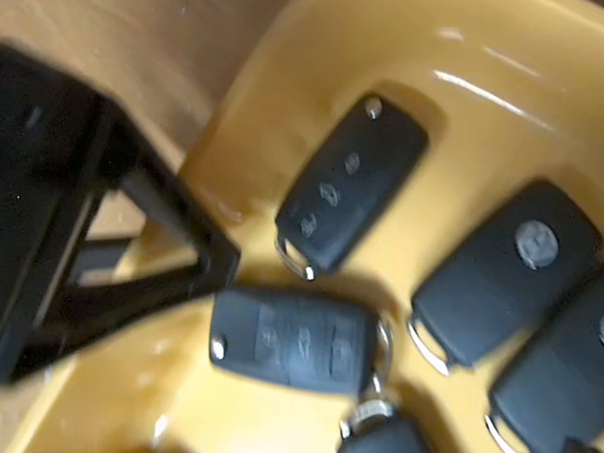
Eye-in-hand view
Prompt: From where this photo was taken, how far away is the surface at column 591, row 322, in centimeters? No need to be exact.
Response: Around 18 cm

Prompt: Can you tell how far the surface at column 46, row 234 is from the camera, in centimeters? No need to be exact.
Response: Around 12 cm

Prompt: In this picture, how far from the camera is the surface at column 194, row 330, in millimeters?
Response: Around 231 mm

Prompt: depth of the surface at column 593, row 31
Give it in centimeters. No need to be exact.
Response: Around 15 cm

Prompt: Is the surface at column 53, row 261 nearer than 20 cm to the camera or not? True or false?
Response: True

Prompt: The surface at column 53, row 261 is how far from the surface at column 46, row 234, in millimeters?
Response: Around 6 mm

